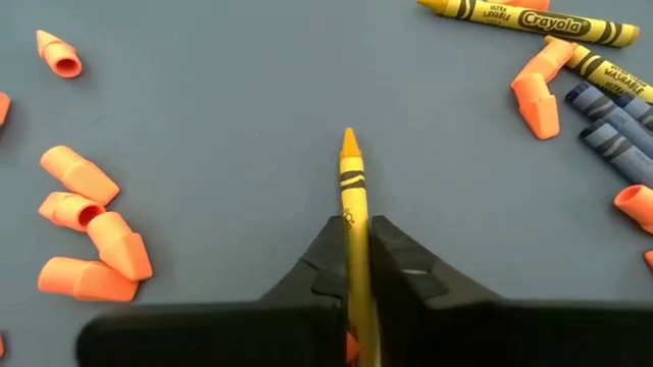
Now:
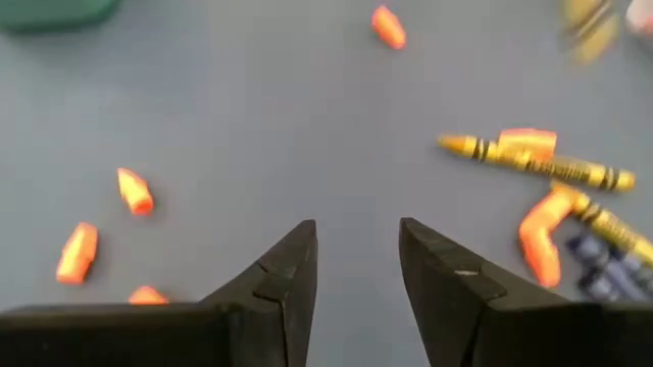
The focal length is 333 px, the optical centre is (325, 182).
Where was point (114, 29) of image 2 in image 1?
out of view
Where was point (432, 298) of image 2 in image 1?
on the gripper
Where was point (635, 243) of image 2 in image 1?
[641, 88]
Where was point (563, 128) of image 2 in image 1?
out of view
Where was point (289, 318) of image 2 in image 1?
on the gripper
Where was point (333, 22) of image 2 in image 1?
out of view
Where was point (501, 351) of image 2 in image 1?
on the gripper
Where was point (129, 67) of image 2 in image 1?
out of view
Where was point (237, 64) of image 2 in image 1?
out of view
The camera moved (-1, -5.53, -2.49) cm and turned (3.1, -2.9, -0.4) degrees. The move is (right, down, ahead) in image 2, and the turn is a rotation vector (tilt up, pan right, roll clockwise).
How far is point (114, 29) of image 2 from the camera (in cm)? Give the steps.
Match in image 1: out of view, so can't triangulate
Depth ≈ 22.7 cm
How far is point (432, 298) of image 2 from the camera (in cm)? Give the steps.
Match in image 1: it moves with the camera, so can't triangulate
Depth ≈ 8.1 cm
